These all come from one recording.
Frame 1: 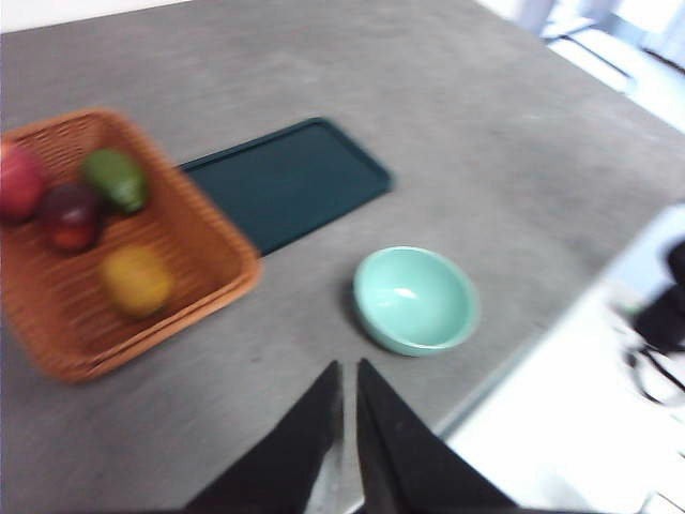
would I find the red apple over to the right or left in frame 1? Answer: left
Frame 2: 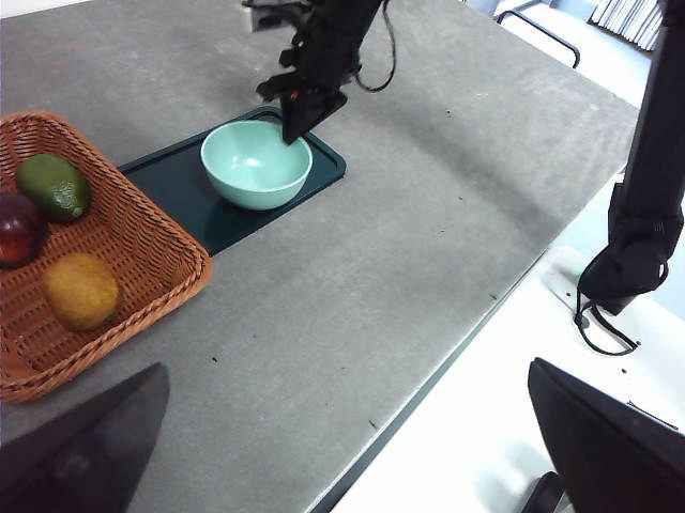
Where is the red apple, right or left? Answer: left
